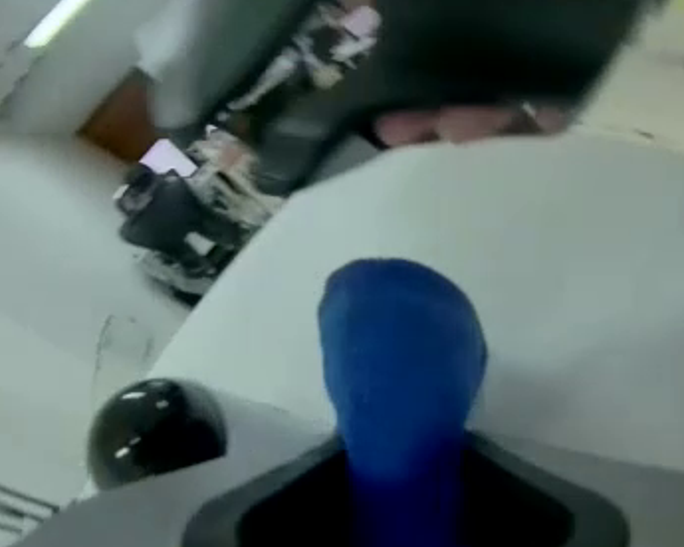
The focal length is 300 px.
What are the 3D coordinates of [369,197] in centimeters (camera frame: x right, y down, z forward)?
(2.7, -7.8, 30.2)

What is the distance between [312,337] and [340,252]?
85 millimetres

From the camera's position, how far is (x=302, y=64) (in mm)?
1228

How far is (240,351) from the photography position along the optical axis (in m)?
0.286

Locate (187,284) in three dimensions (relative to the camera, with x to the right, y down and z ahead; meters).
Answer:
(-1.011, 0.064, 1.902)

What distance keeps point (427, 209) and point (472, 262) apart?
7.7 cm

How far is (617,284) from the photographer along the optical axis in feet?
0.340

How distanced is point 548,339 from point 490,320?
0.103 ft

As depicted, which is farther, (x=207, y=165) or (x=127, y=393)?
(x=207, y=165)

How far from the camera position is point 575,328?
108mm

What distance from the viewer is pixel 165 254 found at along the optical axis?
1.752 meters

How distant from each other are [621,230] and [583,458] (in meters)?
0.114

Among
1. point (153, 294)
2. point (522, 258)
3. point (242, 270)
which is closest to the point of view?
point (522, 258)

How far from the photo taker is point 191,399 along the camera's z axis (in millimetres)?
114

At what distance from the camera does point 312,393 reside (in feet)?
0.627

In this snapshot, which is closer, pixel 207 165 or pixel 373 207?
pixel 373 207

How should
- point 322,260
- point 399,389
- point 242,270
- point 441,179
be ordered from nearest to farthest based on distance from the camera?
point 399,389 → point 441,179 → point 322,260 → point 242,270

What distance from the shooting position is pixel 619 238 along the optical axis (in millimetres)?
114

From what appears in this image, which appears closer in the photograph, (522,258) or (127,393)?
(127,393)

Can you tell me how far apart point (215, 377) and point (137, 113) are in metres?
5.127

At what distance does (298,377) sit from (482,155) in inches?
9.08

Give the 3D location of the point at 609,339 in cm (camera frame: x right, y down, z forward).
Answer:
(11.1, 2.7, 9.4)

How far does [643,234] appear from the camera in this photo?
10.5cm
